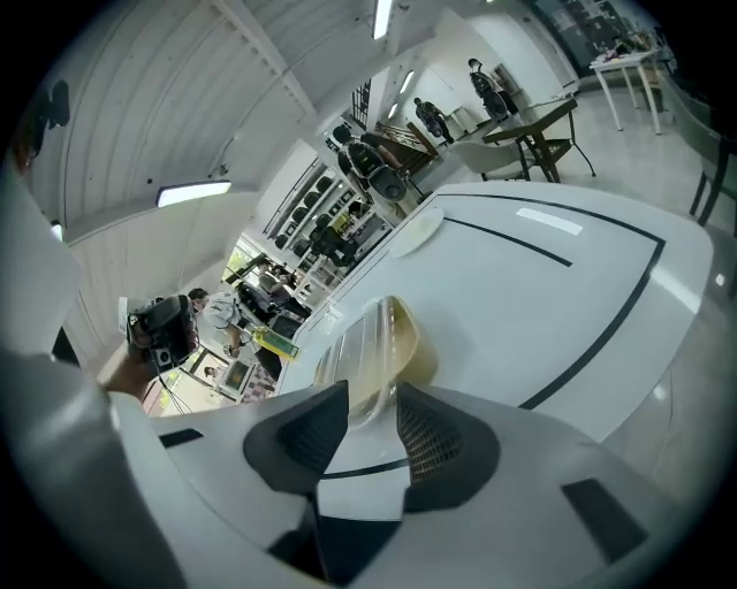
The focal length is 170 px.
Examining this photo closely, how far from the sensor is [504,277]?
0.483ft

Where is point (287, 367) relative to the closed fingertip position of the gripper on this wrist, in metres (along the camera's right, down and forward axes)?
(-0.275, 0.193, 0.428)

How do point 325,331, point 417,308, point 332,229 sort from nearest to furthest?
point 417,308 → point 325,331 → point 332,229

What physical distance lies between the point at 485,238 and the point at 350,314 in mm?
296

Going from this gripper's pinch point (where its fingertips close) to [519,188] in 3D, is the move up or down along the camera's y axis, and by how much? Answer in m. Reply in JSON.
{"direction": "up", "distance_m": 0.219}

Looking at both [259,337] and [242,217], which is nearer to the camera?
[259,337]

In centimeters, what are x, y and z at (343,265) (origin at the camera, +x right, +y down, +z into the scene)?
(-47.9, -54.3, 308.2)

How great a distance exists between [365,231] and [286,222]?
5.536ft

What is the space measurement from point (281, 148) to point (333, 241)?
2.34m

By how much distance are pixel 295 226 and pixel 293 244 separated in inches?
15.57

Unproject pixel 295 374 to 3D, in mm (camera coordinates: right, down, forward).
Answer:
(-211, 223, 444)

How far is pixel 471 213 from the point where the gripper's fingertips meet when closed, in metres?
0.30

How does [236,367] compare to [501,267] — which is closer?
[501,267]

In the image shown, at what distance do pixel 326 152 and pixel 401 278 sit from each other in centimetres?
382.1

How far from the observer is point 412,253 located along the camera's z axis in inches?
12.99

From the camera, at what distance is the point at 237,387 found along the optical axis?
153.0 centimetres

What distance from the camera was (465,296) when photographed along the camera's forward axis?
0.17 meters

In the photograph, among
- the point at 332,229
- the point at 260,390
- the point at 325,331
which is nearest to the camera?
the point at 325,331

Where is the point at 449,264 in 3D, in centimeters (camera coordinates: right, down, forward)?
(10.9, -4.3, 22.6)

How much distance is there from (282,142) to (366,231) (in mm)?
2591

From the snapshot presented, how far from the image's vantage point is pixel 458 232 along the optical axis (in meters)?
0.25

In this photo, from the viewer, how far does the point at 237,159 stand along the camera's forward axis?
2001 mm

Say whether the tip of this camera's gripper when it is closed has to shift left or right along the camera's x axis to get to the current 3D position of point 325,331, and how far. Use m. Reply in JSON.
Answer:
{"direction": "left", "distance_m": 0.114}

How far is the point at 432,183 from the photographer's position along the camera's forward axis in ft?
11.36

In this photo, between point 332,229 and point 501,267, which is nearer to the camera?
point 501,267

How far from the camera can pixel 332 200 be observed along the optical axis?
3057mm

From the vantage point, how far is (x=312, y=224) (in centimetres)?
320.5
